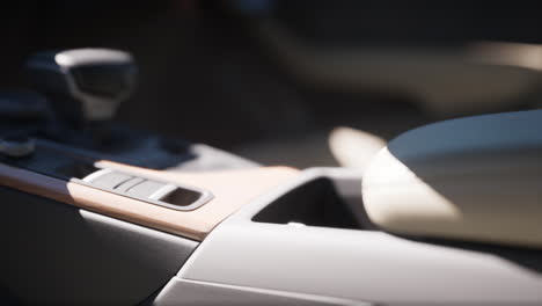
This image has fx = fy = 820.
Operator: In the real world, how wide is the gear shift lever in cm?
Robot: Roughly 6.4 centimetres
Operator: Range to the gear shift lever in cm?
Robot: Roughly 64.8 centimetres
